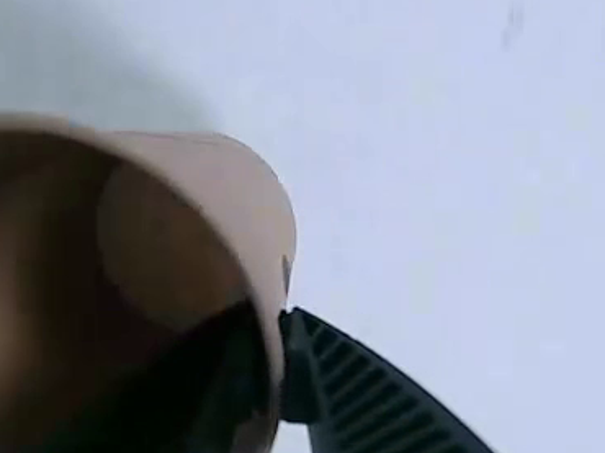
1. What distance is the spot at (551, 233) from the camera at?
235 mm
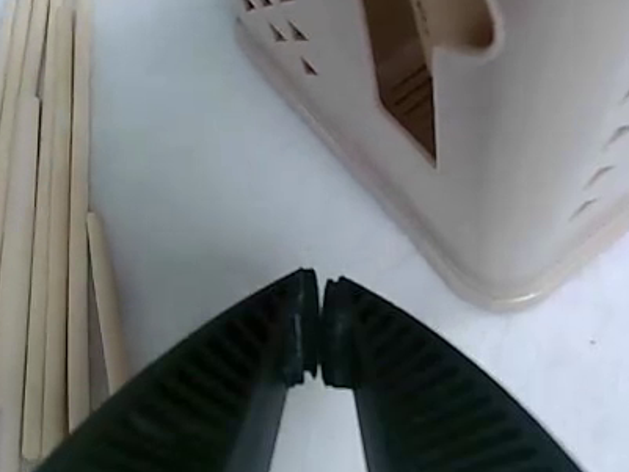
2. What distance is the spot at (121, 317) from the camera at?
210 mm
